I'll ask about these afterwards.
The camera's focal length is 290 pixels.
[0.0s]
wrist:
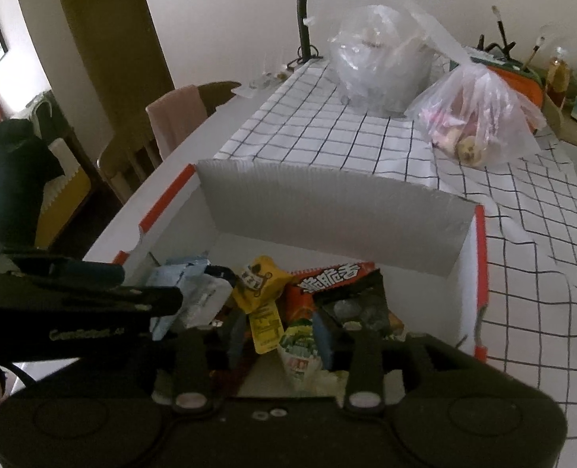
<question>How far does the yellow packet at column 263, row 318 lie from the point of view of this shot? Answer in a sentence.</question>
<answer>It's 0.244 meters away.</answer>
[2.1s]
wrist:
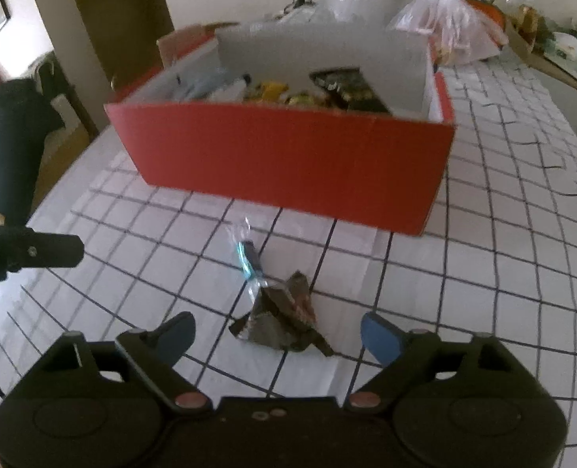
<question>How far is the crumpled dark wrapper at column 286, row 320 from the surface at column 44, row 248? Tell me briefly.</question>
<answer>Somewhere around 0.138 meters.</answer>
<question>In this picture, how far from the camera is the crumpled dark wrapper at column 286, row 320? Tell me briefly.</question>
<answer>Roughly 0.161 meters.</answer>
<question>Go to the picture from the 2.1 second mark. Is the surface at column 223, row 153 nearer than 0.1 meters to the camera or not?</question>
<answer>Nope.</answer>
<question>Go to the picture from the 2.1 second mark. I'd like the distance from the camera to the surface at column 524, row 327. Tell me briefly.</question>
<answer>Roughly 0.164 meters from the viewpoint.</answer>
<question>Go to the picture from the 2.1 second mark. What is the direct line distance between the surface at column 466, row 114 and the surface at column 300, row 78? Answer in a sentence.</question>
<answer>I get 0.234 meters.</answer>
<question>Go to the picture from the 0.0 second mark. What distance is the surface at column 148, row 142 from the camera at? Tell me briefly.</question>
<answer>About 0.707 meters.</answer>
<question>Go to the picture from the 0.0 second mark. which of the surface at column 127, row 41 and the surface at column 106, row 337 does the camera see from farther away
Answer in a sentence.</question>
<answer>The farther one is the surface at column 127, row 41.</answer>
